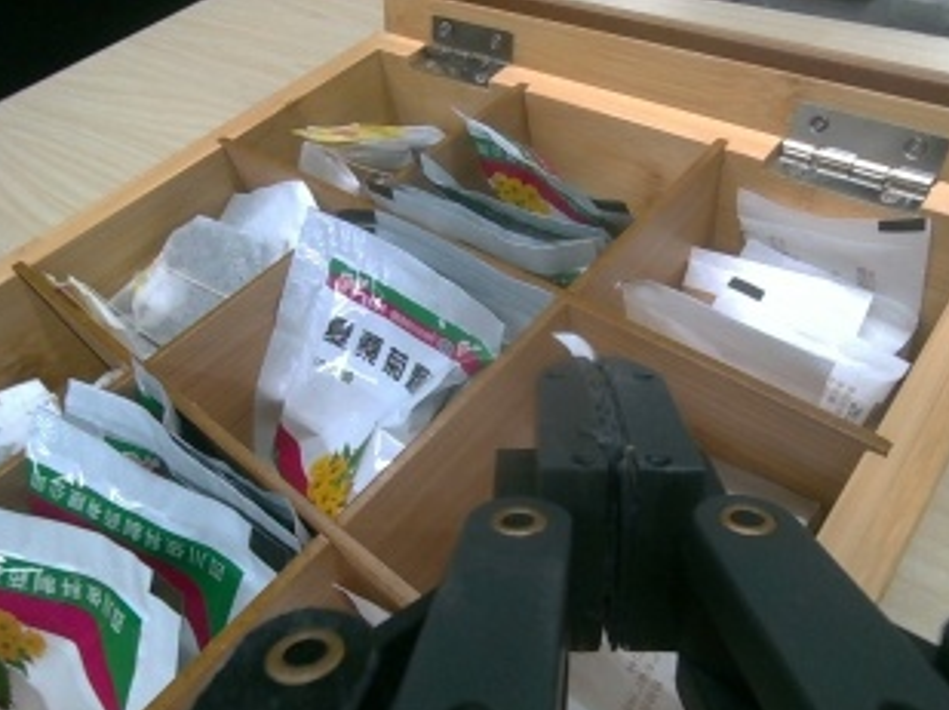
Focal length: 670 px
the hinge at pixel (873, 158) estimated length (cm)	3.6
the hinge at pixel (873, 158) measured width (cm)	2.0
viewer distance to the hinge at pixel (873, 158) (cm)	16.6
viewer distance to the white packet at pixel (53, 625) (cm)	12.7
